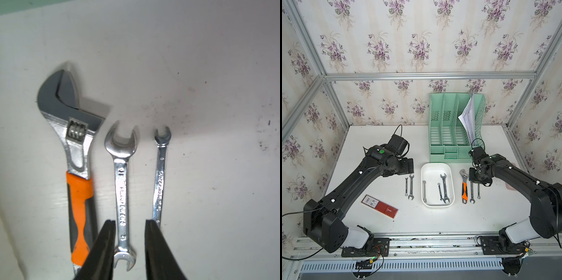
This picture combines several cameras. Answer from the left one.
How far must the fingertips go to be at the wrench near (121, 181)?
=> Roughly 58 mm.
